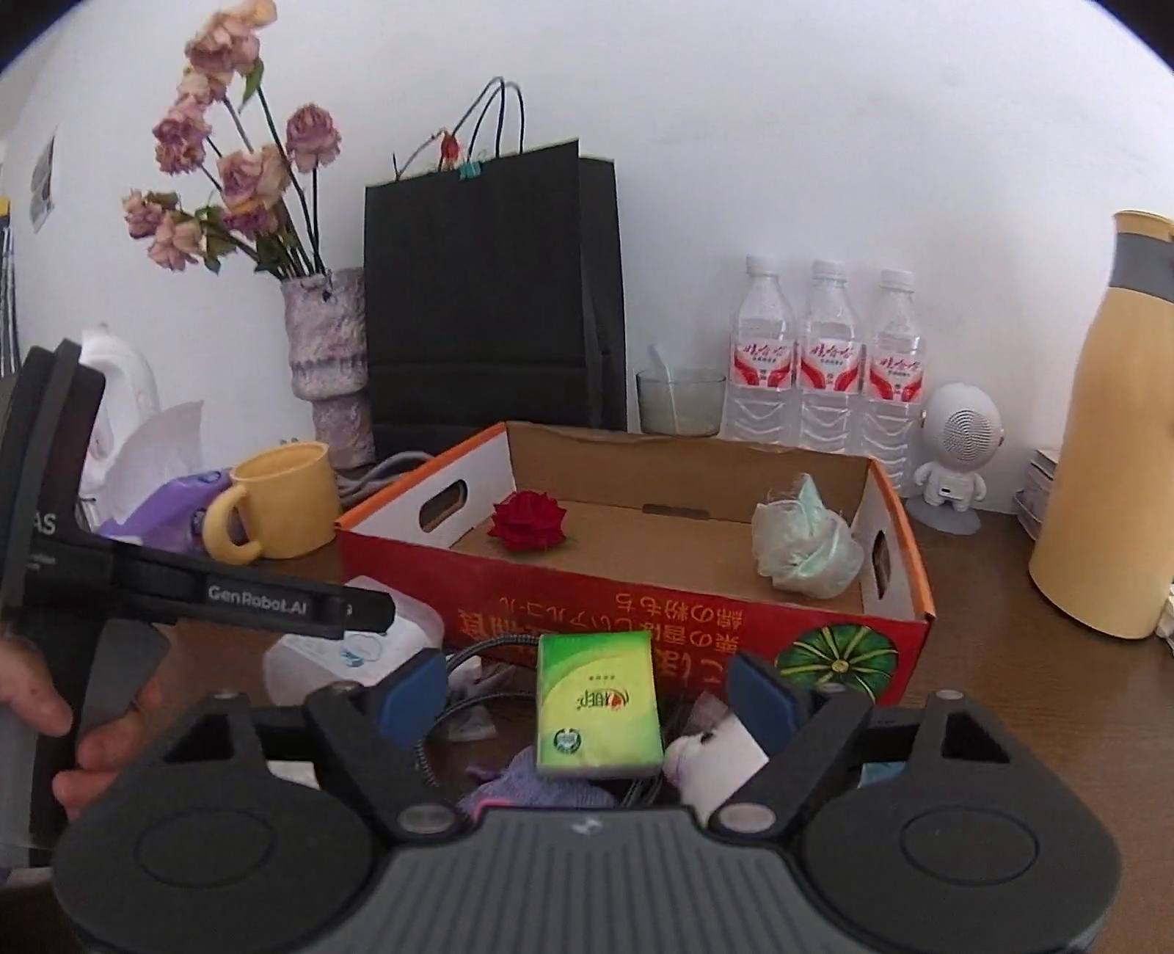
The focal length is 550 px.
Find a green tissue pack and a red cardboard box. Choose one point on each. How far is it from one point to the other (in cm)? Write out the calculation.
Green tissue pack: pixel (596, 693), depth ≈ 21.8 cm
Red cardboard box: pixel (654, 555), depth ≈ 40.3 cm
Offset in the image plane ≈ 6.6 cm
Depth offset = 40.3 − 21.8 = 18.5 cm
Total distance = √(offset in the image plane² + depth offset²) = √(6.6² + 18.5²) = 19.6 cm
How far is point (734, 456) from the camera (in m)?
0.426
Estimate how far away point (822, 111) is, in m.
0.367
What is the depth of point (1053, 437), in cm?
40.8
